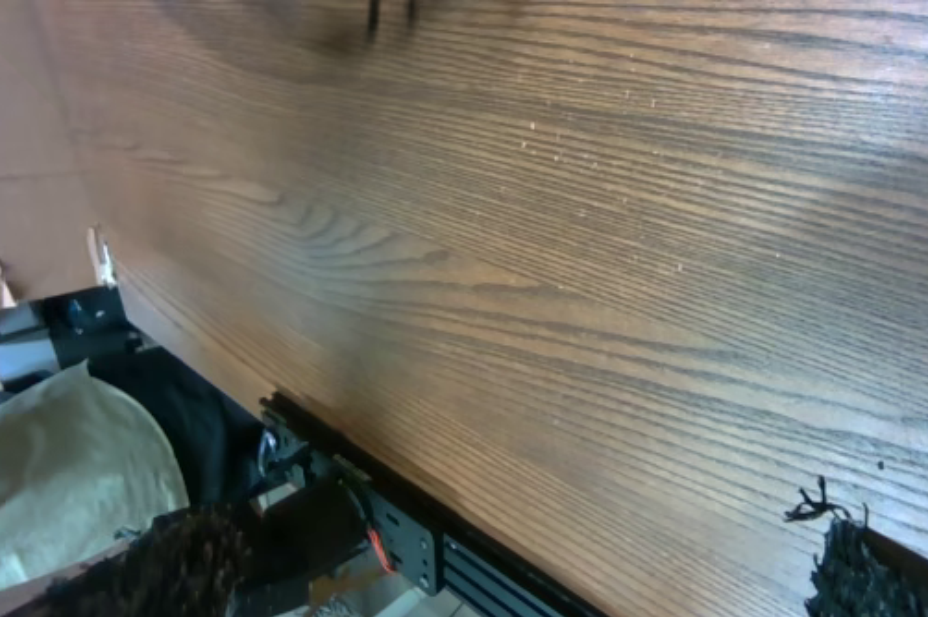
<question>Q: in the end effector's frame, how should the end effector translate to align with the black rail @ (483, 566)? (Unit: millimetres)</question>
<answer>36mm left, then 248mm down</answer>
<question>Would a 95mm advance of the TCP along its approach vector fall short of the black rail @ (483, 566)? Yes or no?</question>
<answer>yes</answer>
